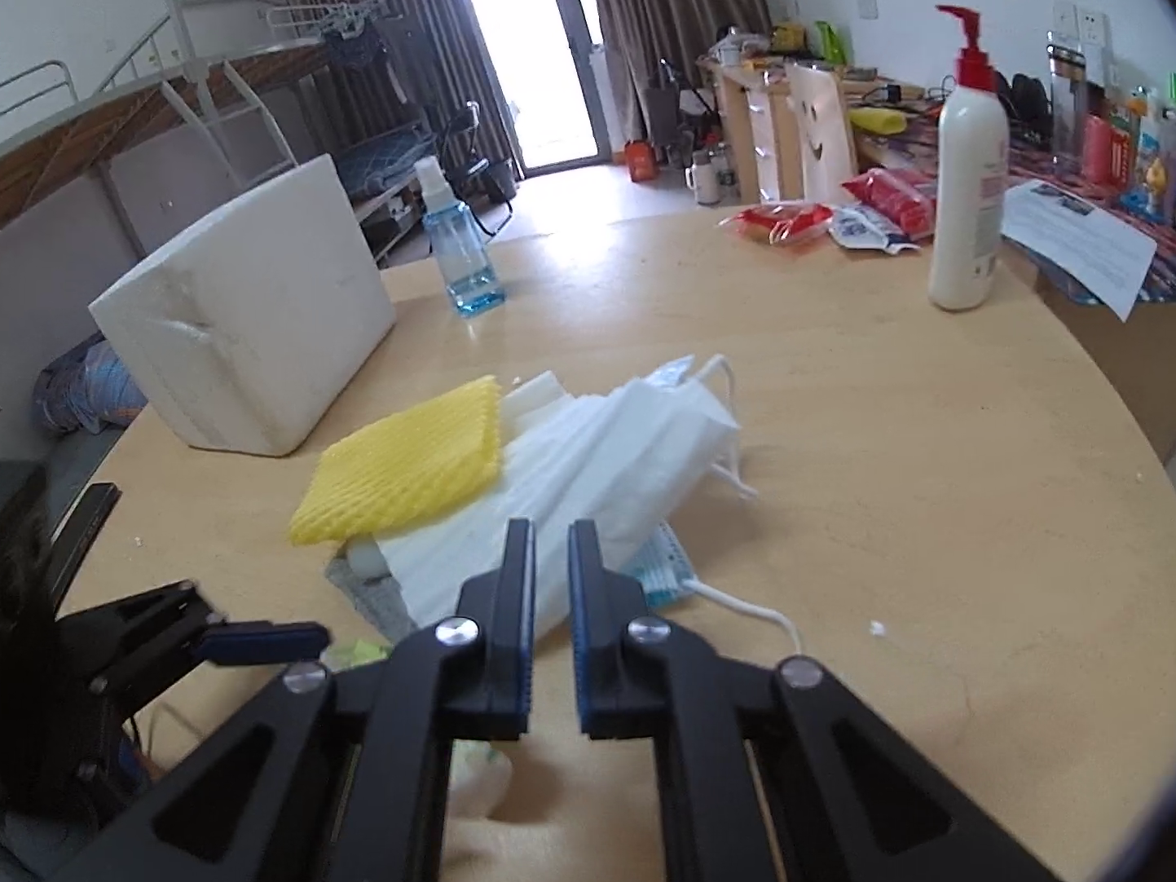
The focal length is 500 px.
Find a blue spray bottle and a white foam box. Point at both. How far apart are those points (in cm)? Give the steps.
Blue spray bottle: pixel (463, 241), depth ~ 35.9 cm
White foam box: pixel (247, 323), depth ~ 26.8 cm
Gap in the image plane ~ 14.3 cm
Depth gap = 35.9 - 26.8 = 9.1 cm
Distance = sqrt(gap in the image plane**2 + depth gap**2) = sqrt(14.3**2 + 9.1**2) = 16.9 cm
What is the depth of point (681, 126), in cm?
260.0
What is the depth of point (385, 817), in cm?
4.1
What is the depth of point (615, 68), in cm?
282.3
